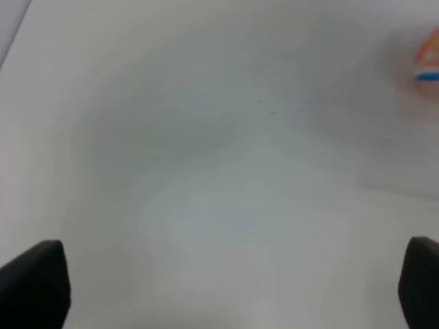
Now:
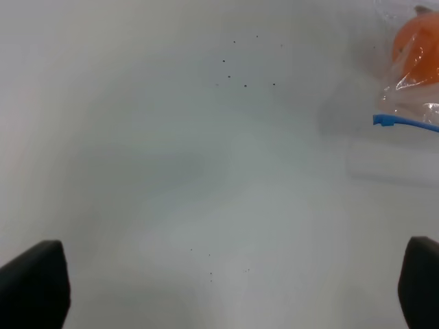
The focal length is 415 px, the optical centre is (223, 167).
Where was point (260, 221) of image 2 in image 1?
[290, 269]
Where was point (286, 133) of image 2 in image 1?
[313, 174]
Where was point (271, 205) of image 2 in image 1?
[301, 252]
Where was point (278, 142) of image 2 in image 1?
[305, 184]
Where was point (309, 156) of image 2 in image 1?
[338, 199]
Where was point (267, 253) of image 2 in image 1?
[297, 303]
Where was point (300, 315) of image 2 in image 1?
out of view
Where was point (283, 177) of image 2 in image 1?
[312, 221]
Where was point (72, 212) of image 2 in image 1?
[106, 261]
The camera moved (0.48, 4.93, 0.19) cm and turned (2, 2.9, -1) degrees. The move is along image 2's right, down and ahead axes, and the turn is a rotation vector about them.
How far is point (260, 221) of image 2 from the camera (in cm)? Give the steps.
Match in image 1: (290, 269)
Lens distortion: small
With the camera's turn undone = (290, 269) rotated by (-2, -2.9, 1) degrees = (267, 285)
Parallax in y = 285 - 221 = 64 px
Pixels from centre = 285 - 167 = 118 px
Depth = (focal length · move down - pixels from centre · move ahead) / parallax = (415 · 4.93 - 118 · 0.19) / 64 = (2045.95 - 22.42) / 64 = 2023.53 / 64 = 31.6 cm
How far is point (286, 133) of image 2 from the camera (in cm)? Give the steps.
Match in image 1: (313, 174)
Lens distortion: small
With the camera's turn undone = (313, 174) rotated by (-2, -2.9, 1) degrees = (291, 190)
Parallax in y = 190 - 133 = 57 px
Pixels from centre = 190 - 167 = 23 px
Depth = (focal length · move down - pixels from centre · move ahead) / parallax = (415 · 4.93 - 23 · 0.19) / 57 = (2045.95 - 4.37) / 57 = 2041.58 / 57 = 35.8 cm
